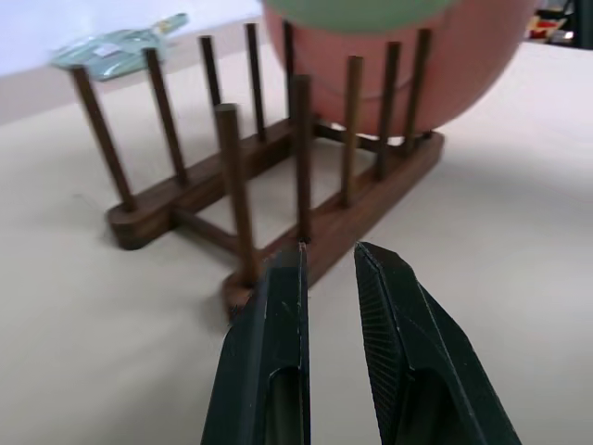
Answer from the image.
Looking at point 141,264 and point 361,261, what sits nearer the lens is point 361,261.
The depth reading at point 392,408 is 6.5 cm.
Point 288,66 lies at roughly 27.2 cm from the camera.
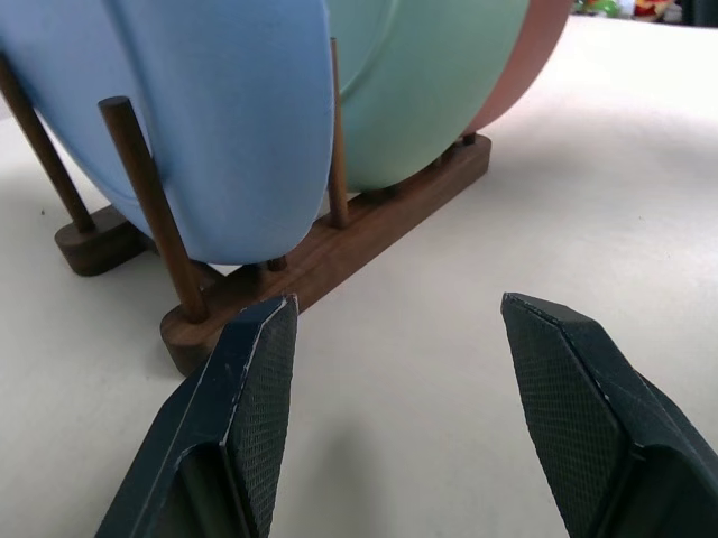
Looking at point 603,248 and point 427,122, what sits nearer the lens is point 427,122.
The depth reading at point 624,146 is 29.4 cm.
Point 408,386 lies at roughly 15.5 cm from the camera.
